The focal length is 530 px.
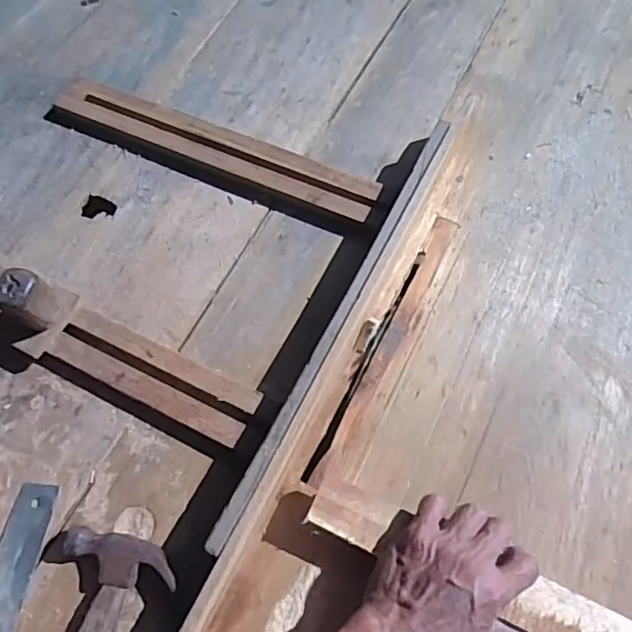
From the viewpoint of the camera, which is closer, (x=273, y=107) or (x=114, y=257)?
(x=114, y=257)

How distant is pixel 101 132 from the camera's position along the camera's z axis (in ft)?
2.219

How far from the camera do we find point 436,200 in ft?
2.008

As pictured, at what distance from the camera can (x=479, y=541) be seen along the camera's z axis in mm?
392

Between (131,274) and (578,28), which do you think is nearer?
(131,274)

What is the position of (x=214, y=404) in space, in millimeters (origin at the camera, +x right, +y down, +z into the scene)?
(-93, 82, 492)

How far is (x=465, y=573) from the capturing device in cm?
37.3

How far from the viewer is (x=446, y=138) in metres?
0.581

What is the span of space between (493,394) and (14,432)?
0.458m

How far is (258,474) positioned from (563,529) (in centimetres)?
26.1

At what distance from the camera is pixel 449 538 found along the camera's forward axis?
390 millimetres

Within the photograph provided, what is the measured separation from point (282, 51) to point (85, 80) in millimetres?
270

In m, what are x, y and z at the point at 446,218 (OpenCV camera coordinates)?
(0.146, -0.109, 0.598)

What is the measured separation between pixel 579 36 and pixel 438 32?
19.2 cm

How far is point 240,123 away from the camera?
26.76 inches

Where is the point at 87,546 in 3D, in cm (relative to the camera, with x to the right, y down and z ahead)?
(-18.8, 18.9, 43.7)

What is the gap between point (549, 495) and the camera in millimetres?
462

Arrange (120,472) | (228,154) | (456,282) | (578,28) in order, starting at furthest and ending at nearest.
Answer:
(578,28) > (228,154) > (456,282) > (120,472)

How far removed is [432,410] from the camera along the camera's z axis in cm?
50.0

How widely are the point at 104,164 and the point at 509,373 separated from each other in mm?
529

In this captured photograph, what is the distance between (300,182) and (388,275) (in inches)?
5.96

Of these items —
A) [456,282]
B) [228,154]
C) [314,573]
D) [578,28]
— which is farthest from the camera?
[578,28]
